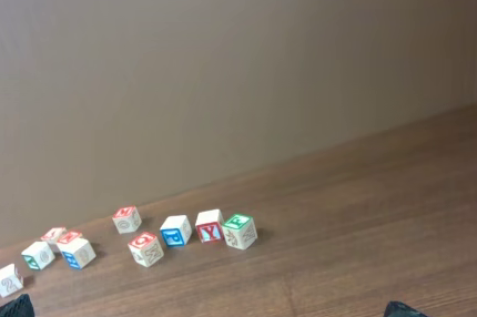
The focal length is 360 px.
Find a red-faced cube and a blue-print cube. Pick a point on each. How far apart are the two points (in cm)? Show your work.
Red-faced cube: at (209, 220), depth ≈ 46.3 cm
Blue-print cube: at (174, 229), depth ≈ 47.4 cm
Gap in the image plane ≈ 4.7 cm
Depth gap = 47.4 - 46.3 = 1.1 cm
Straight-line distance = sqrt(gap in the image plane^2 + depth gap^2) = sqrt(4.7^2 + 1.1^2) = 4.8 cm
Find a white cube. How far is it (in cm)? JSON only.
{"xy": [7, 280], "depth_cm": 49.4}
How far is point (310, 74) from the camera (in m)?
0.57
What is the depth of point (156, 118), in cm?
58.3
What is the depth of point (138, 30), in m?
0.53
